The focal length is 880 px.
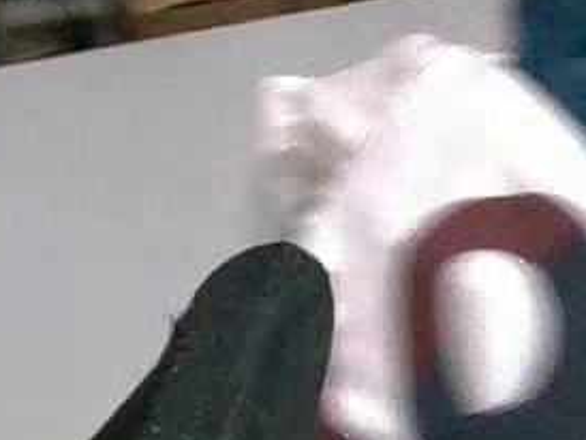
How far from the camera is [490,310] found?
23.9 cm

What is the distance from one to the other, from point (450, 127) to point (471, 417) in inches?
5.36

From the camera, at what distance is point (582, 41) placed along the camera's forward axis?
374mm

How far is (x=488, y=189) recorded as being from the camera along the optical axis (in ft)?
0.910

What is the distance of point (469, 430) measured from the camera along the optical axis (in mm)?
216

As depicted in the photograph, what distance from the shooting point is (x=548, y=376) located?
211 mm

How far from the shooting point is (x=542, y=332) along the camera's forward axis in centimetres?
22.3

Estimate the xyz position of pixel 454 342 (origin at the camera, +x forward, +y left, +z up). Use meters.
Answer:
(0.236, -0.045, -0.034)

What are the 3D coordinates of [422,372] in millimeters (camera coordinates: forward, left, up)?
(236, -36, -42)

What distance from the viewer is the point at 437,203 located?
27.7 centimetres

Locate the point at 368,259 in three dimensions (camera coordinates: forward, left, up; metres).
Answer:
(0.268, -0.024, -0.013)

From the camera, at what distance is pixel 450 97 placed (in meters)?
0.346

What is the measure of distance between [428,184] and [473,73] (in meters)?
0.098

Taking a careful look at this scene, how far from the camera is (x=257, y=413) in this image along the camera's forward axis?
0.069m
